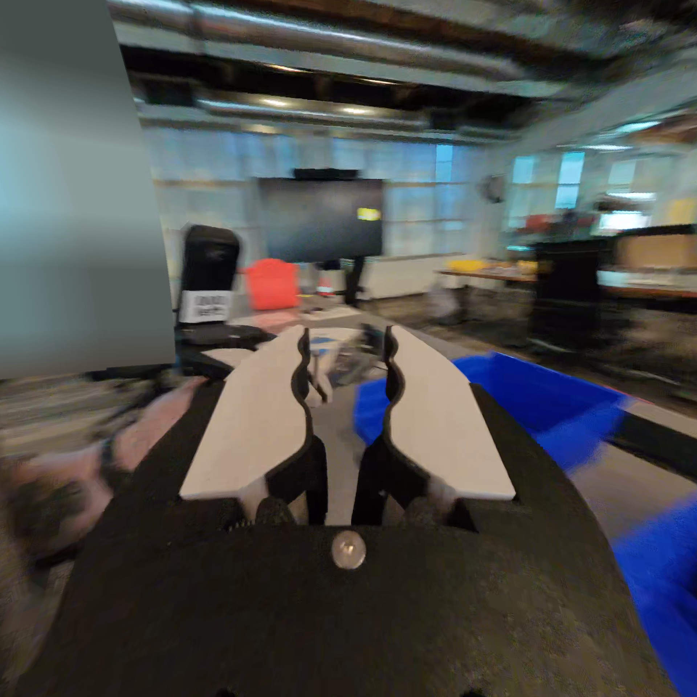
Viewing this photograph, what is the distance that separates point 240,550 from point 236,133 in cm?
560.5

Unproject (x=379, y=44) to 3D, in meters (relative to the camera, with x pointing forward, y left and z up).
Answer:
(2.672, -0.284, 2.781)

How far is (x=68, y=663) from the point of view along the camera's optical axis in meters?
0.041

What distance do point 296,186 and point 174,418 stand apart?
3.775m

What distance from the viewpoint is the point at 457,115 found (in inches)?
178.34

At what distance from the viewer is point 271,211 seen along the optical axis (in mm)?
3401

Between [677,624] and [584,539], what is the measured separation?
335mm

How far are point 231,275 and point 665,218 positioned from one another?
6966mm

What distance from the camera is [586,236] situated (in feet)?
16.053

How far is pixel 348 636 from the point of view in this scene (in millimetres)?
41

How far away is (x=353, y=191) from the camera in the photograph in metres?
3.657

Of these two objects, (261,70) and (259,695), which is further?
(261,70)

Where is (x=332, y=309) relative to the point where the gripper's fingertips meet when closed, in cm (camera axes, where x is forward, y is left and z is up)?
(161.1, 9.7, 22.4)

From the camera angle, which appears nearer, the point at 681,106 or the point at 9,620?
the point at 9,620

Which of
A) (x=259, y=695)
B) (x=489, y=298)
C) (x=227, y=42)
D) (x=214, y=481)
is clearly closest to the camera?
(x=259, y=695)

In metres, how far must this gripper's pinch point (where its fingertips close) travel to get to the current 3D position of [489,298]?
5.436

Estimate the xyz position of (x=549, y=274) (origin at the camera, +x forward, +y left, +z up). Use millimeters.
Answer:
(1927, -1324, 487)

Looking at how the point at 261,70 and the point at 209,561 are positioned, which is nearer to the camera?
the point at 209,561

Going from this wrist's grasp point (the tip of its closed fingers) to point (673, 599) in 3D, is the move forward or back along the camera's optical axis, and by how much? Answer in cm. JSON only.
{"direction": "forward", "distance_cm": 9.9}

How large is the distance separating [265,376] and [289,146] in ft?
18.417

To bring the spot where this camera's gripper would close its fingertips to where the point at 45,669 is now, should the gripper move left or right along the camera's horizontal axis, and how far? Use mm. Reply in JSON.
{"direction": "left", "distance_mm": 42}

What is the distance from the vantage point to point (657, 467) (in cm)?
38.9

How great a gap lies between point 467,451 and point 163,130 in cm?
558.7

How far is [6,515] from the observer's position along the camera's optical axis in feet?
0.751

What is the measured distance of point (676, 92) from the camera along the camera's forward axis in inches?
135.44

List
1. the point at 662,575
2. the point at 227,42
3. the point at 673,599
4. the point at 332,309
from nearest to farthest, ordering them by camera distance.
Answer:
the point at 662,575, the point at 673,599, the point at 332,309, the point at 227,42

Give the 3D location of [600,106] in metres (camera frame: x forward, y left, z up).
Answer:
(4.111, -3.549, 3.401)
